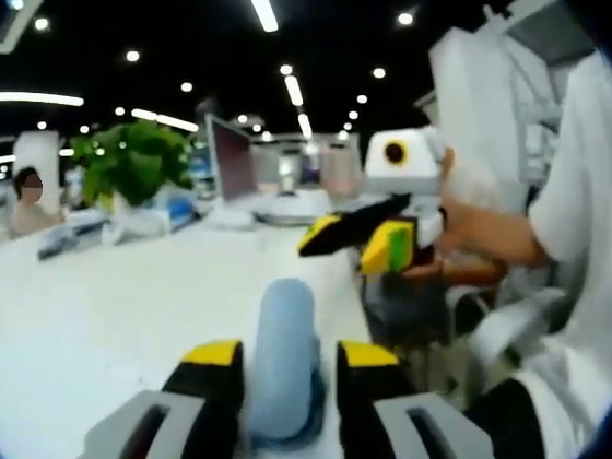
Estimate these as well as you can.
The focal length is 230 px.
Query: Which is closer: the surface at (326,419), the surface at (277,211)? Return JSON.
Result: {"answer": "surface at (326,419)"}
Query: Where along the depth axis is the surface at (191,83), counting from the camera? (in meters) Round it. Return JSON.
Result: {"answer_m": 3.29}
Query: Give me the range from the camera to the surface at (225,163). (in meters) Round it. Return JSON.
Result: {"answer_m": 0.57}
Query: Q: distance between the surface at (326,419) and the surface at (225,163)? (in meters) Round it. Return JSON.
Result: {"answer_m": 0.59}
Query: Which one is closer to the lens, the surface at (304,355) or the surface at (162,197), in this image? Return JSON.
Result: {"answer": "surface at (304,355)"}
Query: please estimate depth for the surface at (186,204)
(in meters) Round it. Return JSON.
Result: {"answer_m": 0.49}
